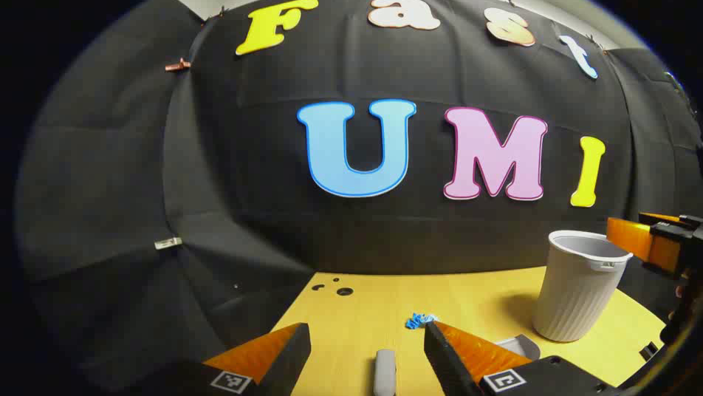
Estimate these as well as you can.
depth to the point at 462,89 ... 575 mm
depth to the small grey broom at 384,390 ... 243 mm
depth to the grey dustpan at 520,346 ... 318 mm
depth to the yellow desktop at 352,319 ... 510 mm
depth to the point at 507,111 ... 557 mm
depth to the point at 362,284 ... 689 mm
